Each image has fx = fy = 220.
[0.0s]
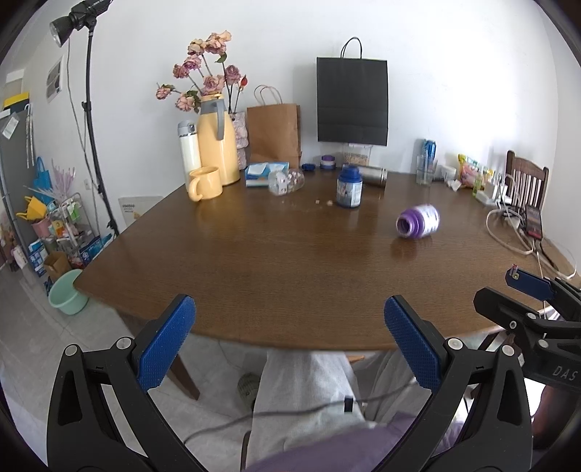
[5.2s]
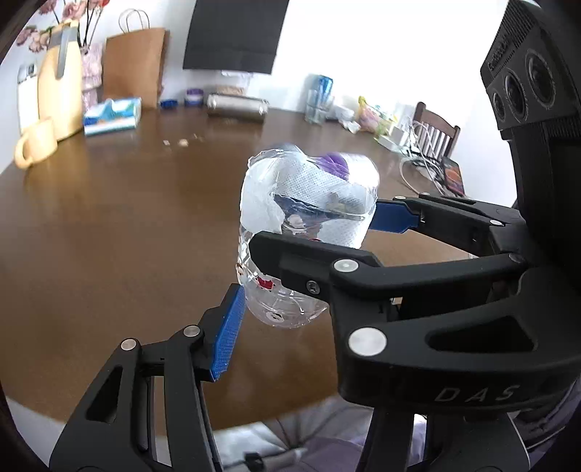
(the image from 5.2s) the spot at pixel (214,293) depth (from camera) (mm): 162
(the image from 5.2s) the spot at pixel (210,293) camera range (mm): 161
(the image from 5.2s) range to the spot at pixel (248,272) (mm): 103
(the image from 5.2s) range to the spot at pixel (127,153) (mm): 279
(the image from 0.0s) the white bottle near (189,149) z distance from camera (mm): 596
